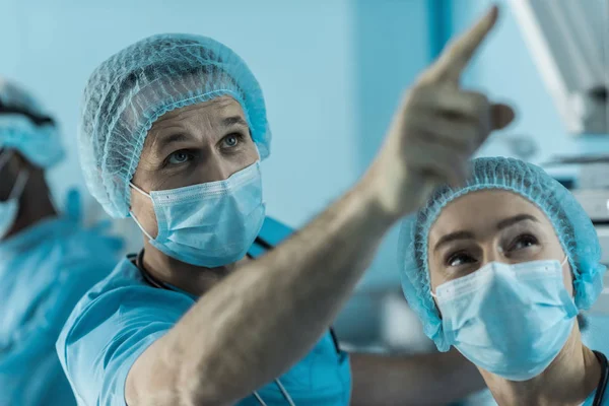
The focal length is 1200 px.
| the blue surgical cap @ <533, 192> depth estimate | 1.25 meters. |
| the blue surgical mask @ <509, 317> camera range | 1.18 meters. |
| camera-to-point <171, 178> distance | 1.37 meters. |
